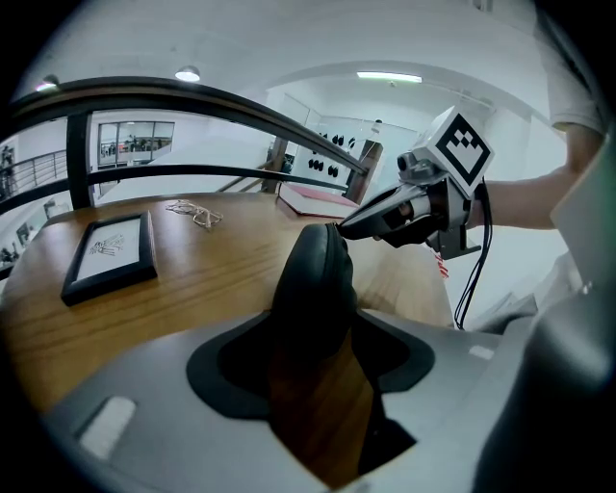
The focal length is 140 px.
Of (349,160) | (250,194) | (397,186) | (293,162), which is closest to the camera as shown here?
(397,186)

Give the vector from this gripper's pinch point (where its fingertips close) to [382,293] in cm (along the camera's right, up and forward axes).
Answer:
(10.0, -2.1, 8.7)

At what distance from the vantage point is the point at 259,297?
136 millimetres

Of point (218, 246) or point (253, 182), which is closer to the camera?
point (218, 246)

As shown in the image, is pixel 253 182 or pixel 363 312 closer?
pixel 363 312

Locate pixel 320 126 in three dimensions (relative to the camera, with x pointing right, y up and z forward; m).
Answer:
(0.267, 3.146, 3.286)

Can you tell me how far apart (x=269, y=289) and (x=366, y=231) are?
12.6cm

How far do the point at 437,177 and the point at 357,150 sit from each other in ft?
11.90

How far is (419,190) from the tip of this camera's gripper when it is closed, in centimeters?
14.8

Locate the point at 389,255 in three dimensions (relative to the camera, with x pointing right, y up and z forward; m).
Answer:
(0.191, -0.029, 0.325)

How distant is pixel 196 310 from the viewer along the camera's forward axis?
0.327ft

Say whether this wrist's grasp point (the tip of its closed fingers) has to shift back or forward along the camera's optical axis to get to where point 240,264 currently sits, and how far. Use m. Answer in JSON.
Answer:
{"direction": "forward", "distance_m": 0.055}

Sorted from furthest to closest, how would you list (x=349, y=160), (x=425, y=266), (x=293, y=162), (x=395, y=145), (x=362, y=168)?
(x=293, y=162) > (x=395, y=145) > (x=362, y=168) > (x=349, y=160) > (x=425, y=266)

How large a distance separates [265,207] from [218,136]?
2111 mm

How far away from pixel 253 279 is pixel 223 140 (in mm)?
2312

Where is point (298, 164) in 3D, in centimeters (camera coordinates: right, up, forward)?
(-31.3, 222.0, 376.1)

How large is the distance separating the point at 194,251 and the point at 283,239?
0.14 meters

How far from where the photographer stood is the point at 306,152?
3595 millimetres

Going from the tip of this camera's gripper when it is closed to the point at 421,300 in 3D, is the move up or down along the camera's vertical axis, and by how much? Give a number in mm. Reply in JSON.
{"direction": "down", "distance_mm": 44}

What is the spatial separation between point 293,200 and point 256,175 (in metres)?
0.23

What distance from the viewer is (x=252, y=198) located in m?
0.39

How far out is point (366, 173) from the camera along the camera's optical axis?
119.9 cm

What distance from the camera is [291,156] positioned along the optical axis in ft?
11.62

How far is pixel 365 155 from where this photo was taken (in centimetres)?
114.1

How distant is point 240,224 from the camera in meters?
0.24

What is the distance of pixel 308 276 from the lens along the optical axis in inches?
3.84

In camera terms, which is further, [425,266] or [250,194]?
[250,194]
